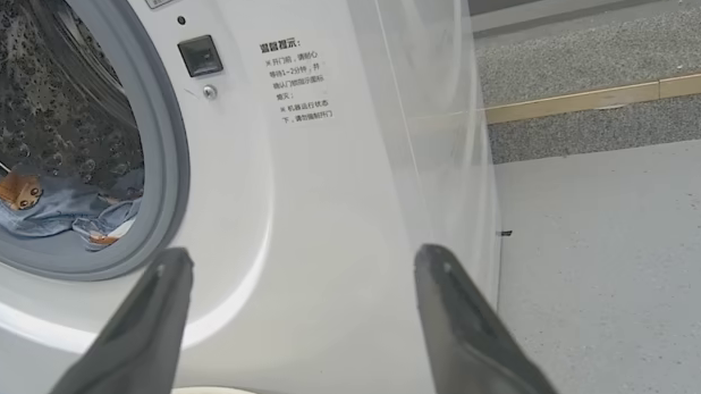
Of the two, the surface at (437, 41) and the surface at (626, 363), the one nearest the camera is the surface at (437, 41).
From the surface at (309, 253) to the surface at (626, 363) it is 440 millimeters.
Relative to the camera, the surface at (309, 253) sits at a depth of 364 millimeters.
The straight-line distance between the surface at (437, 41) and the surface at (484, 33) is 797 millimeters.
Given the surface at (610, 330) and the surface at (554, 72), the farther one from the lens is the surface at (554, 72).
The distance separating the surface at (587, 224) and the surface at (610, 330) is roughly 204 millimeters.
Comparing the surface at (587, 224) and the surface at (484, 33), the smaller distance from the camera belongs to the surface at (587, 224).
